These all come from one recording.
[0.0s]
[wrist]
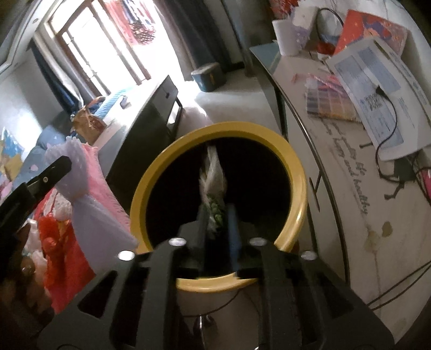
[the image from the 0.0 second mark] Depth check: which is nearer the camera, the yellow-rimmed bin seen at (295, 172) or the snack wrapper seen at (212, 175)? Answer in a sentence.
Looking at the yellow-rimmed bin seen at (295, 172) and the snack wrapper seen at (212, 175), the camera sits closer to the snack wrapper.
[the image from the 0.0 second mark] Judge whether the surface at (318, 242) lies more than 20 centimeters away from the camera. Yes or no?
yes
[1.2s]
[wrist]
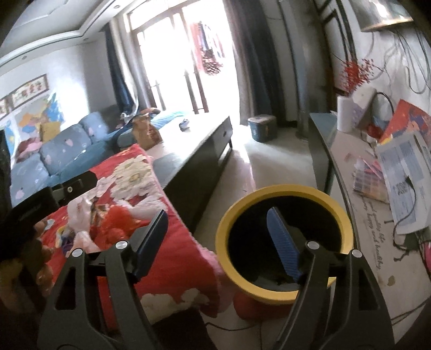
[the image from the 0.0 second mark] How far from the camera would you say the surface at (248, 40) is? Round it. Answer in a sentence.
The surface at (248, 40) lies at roughly 117 centimeters from the camera.
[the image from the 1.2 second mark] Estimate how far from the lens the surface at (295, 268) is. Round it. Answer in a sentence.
Seen from the camera, the surface at (295, 268) lies at a depth of 6 centimeters.
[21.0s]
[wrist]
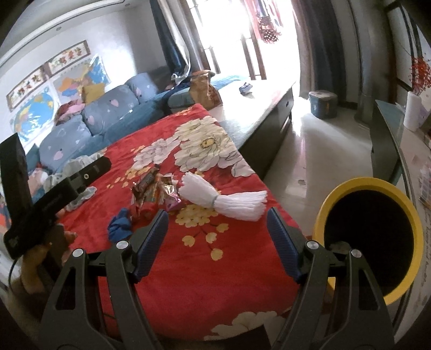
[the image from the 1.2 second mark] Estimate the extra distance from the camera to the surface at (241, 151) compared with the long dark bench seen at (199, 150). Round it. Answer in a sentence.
Along the optical axis, the surface at (241, 151) is offset behind the long dark bench seen at (199, 150) by 74 centimeters.
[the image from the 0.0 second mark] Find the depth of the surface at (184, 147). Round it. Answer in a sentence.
The camera is separated from the surface at (184, 147) by 31 centimeters.
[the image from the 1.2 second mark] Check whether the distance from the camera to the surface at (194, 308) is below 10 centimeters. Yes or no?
no
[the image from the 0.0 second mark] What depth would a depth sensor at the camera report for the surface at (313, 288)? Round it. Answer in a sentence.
From the look of it, the surface at (313, 288) is 4 centimeters from the camera.
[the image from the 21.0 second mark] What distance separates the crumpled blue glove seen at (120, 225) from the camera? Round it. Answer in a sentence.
The depth of the crumpled blue glove seen at (120, 225) is 25 centimeters.
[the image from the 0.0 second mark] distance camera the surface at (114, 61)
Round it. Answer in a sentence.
In camera coordinates, the surface at (114, 61) has a depth of 174 centimeters.
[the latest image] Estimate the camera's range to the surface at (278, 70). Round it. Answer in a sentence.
The photo places the surface at (278, 70) at a depth of 210 centimeters.
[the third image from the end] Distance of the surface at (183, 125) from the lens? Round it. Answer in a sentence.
The distance from the camera to the surface at (183, 125) comes out to 136 centimeters.
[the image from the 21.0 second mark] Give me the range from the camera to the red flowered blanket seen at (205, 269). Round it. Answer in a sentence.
The camera is separated from the red flowered blanket seen at (205, 269) by 18 centimeters.
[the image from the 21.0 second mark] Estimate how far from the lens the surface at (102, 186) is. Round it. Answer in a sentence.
In camera coordinates, the surface at (102, 186) has a depth of 41 centimeters.
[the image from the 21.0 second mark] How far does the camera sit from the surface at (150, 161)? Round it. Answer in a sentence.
The z-distance from the camera to the surface at (150, 161) is 44 centimeters.
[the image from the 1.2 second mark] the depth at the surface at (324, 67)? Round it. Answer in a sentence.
The distance from the camera to the surface at (324, 67) is 115 centimeters.
